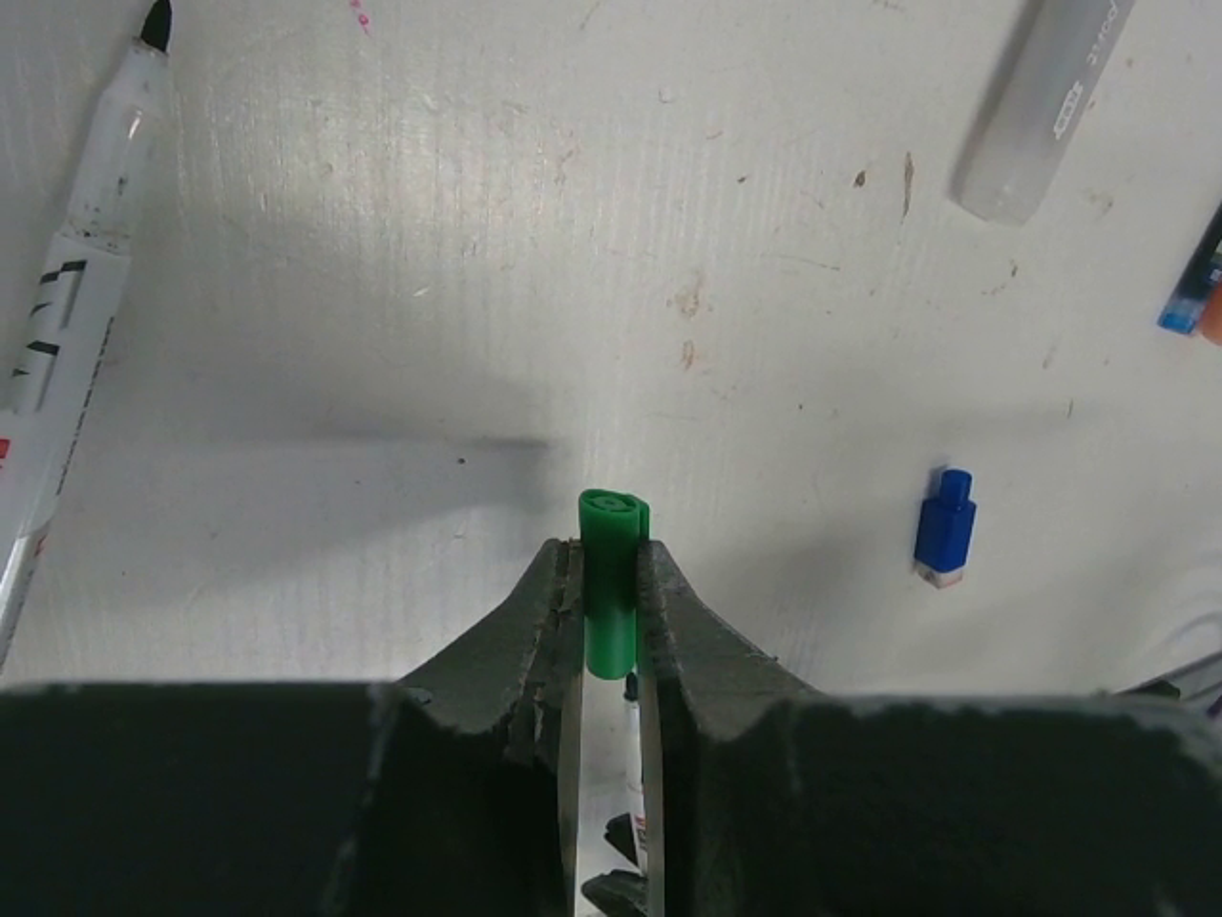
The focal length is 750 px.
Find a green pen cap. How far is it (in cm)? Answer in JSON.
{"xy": [611, 583], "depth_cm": 14.2}
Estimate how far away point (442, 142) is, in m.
0.131
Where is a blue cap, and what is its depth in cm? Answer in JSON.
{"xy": [946, 522], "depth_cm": 23.7}
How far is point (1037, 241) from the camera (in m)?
0.219
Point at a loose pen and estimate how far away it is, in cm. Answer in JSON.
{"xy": [67, 287], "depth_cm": 10.7}
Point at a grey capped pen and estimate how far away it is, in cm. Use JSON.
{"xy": [1041, 98], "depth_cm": 18.1}
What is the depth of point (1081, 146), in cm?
21.2
